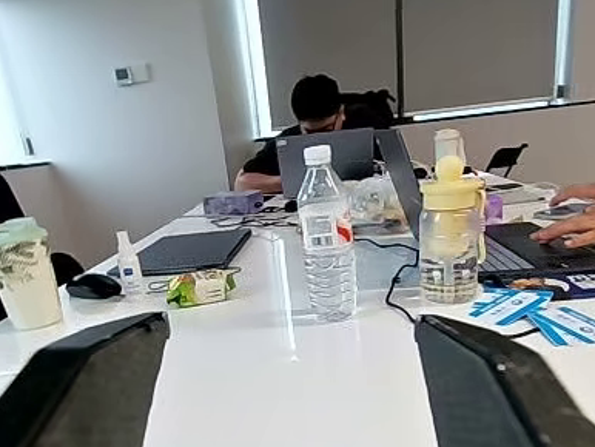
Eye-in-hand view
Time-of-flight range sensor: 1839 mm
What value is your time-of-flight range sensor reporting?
1839 mm
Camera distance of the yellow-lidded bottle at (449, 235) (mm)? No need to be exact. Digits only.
602
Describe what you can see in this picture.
Between two dark gripper jaws is a glossy white table holding bottles, a cup, a mouse, laptops and small items, with a dark-haired person leaning down behind a laptop at the far end.
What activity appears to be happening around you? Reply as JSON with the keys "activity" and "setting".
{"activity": "people working on laptops", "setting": "shared office table"}
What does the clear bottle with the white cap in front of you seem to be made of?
Clear plastic
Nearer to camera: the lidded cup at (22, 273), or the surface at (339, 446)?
surface at (339, 446)
